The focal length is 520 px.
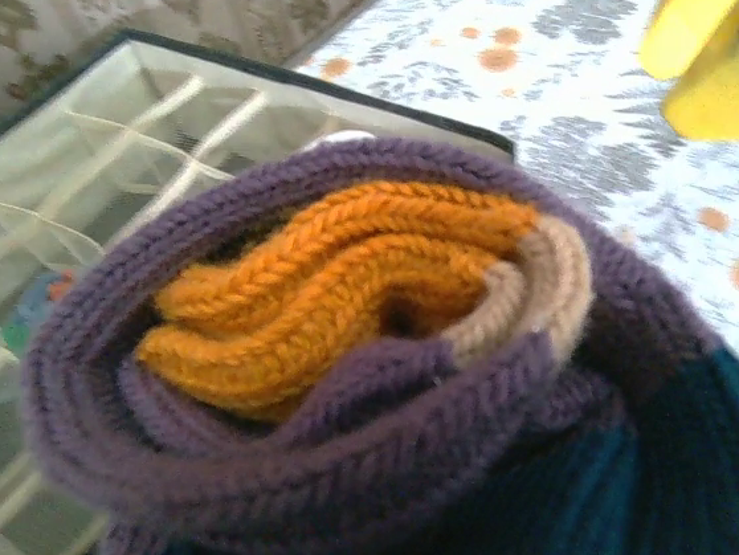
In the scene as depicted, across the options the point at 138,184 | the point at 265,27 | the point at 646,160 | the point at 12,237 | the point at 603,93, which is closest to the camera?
the point at 12,237

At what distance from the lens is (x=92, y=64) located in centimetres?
39.2

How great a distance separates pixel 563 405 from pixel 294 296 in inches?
1.52

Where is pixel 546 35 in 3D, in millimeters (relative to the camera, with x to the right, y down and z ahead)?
(179, -244, 515)

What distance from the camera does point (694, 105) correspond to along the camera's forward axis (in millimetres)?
145

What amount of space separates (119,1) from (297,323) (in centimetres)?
44.6

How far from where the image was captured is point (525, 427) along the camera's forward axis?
62 millimetres

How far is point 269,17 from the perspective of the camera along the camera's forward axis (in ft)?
1.74

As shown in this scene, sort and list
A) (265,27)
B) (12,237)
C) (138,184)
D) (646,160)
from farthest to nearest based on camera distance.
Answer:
1. (265,27)
2. (646,160)
3. (138,184)
4. (12,237)

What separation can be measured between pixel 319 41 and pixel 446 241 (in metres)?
0.57

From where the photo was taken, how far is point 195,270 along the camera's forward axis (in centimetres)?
7.5

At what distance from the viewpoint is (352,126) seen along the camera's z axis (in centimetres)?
33.5

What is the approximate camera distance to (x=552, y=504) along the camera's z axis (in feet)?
0.19

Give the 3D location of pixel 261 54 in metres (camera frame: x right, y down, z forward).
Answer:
(-0.111, -0.230, 0.544)

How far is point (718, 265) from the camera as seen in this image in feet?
1.12

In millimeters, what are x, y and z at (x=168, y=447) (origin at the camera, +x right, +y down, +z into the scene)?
(-25, 21, 65)

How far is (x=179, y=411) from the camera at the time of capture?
0.225 ft

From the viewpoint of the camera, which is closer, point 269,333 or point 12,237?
point 269,333

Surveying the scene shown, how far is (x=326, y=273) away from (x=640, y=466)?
0.05 m

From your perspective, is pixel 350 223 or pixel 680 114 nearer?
pixel 350 223

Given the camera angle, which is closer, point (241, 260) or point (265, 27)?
point (241, 260)
